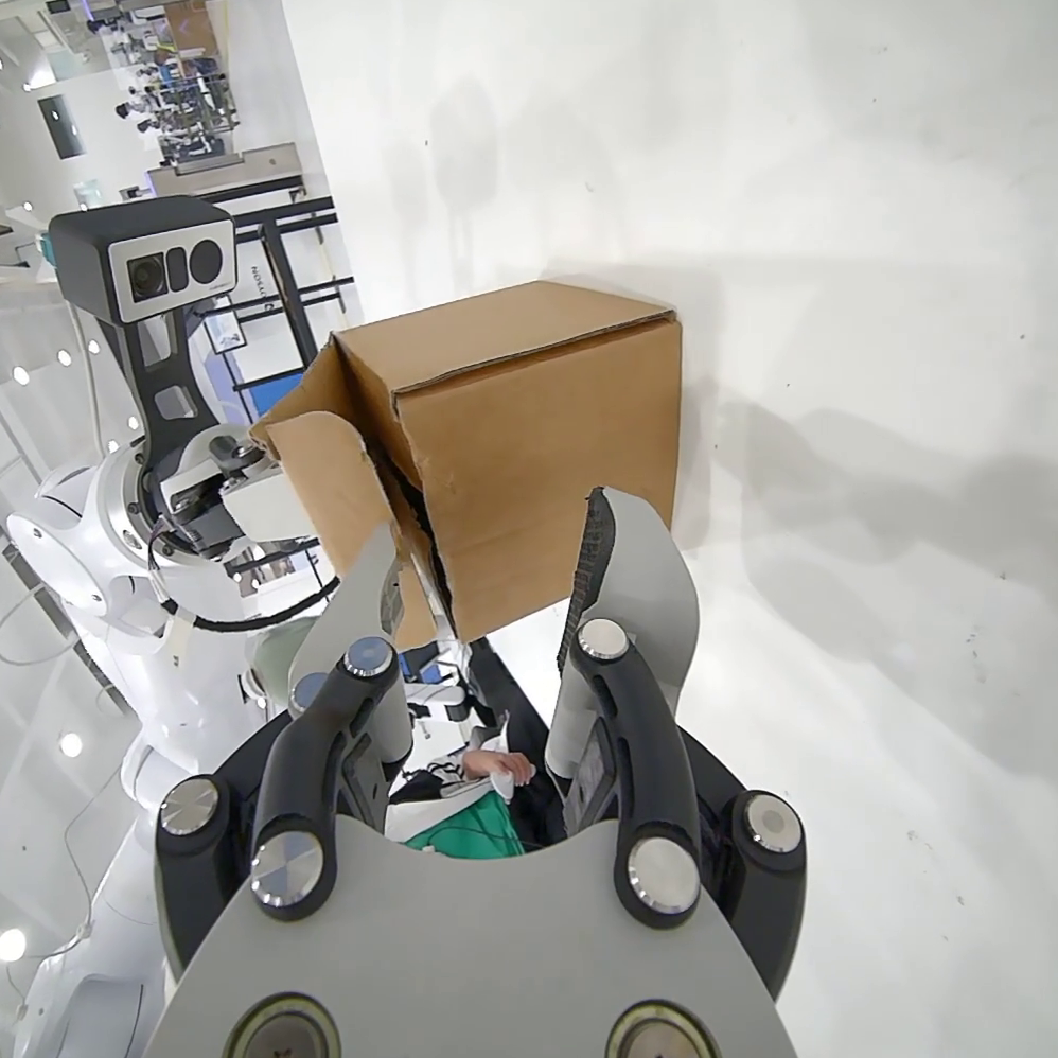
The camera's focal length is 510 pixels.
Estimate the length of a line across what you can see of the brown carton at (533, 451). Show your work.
True size ≈ 11.0 cm
Endpoints: (307, 510), (679, 414)
Apparent size = √((679 − 307)² + (510 − 414)²) = 384 px
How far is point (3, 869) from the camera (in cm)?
339.1
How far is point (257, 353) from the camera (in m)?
3.760
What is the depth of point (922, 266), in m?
0.076
